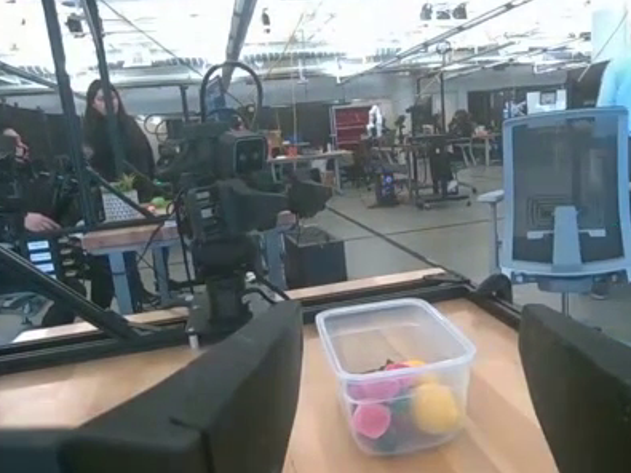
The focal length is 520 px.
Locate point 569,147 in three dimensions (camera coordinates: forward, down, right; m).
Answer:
(2.146, -0.384, 1.100)

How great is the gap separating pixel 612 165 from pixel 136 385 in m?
2.124

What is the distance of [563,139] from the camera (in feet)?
7.058

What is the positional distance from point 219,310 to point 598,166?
6.403ft

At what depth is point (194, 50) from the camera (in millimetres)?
4927

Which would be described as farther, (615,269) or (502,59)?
(502,59)

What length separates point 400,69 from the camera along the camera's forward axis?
16.589 ft

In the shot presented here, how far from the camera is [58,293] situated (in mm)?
742

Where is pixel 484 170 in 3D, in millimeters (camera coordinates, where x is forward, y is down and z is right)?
(5075, -667, 1711)

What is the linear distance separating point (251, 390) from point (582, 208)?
7.780ft

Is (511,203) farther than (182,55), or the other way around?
(182,55)

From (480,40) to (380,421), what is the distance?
16.904 ft

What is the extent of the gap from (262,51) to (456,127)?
2.006 m

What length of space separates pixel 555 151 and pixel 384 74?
10.490 ft

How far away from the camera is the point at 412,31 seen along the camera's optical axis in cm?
496.4

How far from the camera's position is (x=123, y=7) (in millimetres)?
4740

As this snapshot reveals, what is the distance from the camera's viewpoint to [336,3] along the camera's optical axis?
493.9 cm

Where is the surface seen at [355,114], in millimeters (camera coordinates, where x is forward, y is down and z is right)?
(5090, -1199, 406)

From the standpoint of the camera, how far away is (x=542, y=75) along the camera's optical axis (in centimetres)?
484.7

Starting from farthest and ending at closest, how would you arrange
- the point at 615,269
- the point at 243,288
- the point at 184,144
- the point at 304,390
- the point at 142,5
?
the point at 142,5
the point at 615,269
the point at 243,288
the point at 184,144
the point at 304,390

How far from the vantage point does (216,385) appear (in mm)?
72

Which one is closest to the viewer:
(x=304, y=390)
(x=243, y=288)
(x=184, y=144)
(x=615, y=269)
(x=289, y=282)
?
(x=304, y=390)

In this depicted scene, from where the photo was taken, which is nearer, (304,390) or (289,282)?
(304,390)
